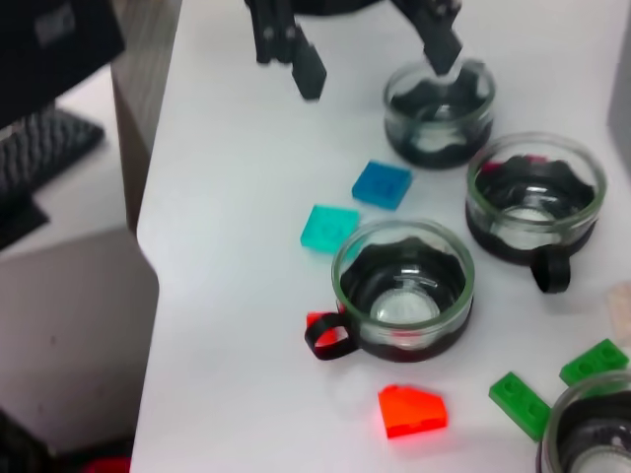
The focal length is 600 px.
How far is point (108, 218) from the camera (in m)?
0.743
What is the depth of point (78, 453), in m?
1.091
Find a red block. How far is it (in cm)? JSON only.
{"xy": [410, 411], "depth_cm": 31.0}
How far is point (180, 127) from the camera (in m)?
0.511
